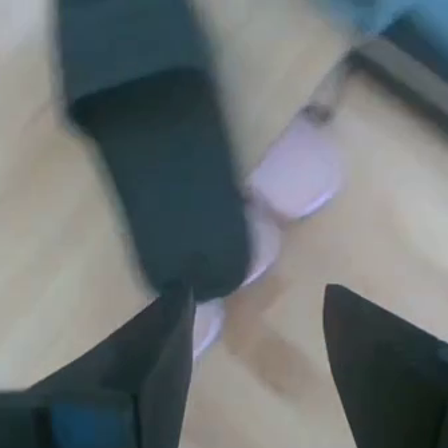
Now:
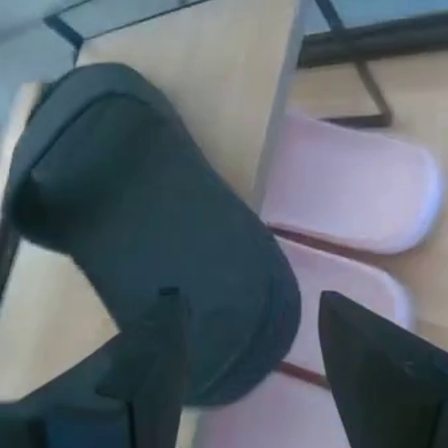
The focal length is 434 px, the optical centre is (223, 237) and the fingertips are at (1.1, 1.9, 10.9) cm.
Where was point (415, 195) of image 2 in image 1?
[318, 190]
